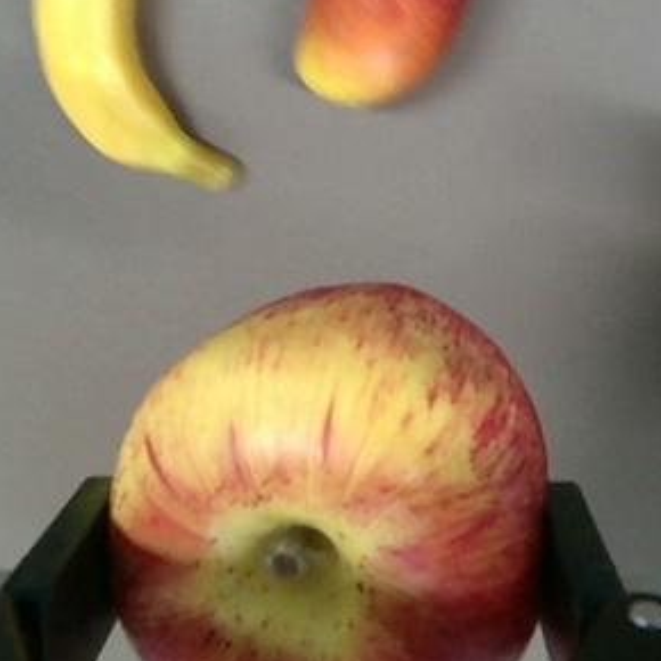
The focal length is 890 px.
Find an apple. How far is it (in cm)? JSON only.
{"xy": [329, 479], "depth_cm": 11.9}
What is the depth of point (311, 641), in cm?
12.3
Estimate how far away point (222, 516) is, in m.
0.123
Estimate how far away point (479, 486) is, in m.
0.122
